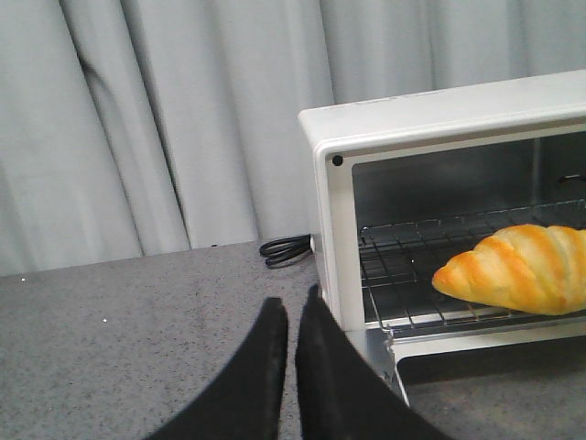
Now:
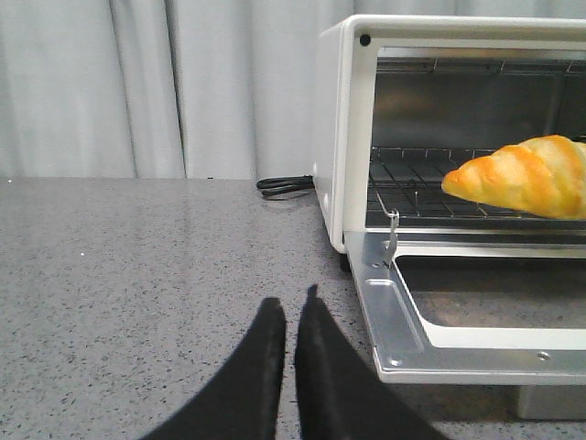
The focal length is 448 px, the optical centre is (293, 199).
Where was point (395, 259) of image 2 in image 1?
[396, 366]
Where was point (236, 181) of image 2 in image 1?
[240, 245]
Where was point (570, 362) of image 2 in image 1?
out of view
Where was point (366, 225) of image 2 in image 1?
[366, 321]
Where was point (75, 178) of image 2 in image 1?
[84, 264]
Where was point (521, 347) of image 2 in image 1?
out of view
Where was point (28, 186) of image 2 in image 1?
[41, 282]
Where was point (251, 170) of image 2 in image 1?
[253, 231]
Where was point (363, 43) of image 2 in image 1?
[336, 163]
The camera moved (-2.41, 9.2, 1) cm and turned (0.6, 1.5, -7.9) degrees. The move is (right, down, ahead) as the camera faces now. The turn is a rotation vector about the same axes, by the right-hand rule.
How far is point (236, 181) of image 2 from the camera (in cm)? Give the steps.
Same point in image 1: (240, 245)
Lens distortion: small
Corrected for the turn = (240, 245) rotated by (-0.6, -1.5, 7.9) degrees = (222, 241)
Shift in y = 241 − 181 = 60 px
Pixels from centre = 241 − 199 = 42 px
Depth = (focal length × move down − pixels from centre × move ahead) / shift = (448 × 9.2 − 42 × 1) / 60 = (4121.6 − 42) / 60 = 4079.6 / 60 = 68.0 cm
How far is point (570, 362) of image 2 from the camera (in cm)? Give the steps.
Same point in image 1: out of view, so can't triangulate
Depth ≈ 21.9 cm
